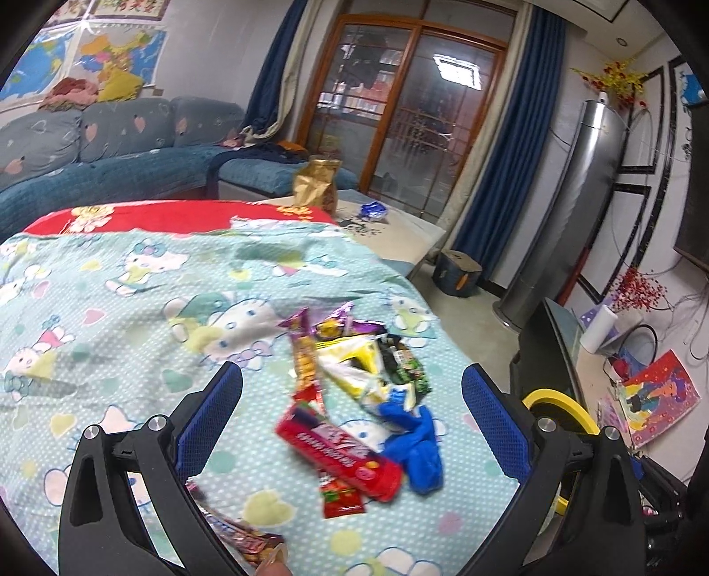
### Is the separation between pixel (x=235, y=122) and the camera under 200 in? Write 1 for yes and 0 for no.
1

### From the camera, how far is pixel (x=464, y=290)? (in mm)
1792 mm.

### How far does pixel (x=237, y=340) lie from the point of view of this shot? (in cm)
24.2 cm.

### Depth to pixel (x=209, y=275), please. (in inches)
12.2 in.

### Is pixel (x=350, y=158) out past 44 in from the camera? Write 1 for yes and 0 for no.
1

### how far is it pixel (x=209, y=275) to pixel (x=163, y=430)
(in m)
0.288 m.

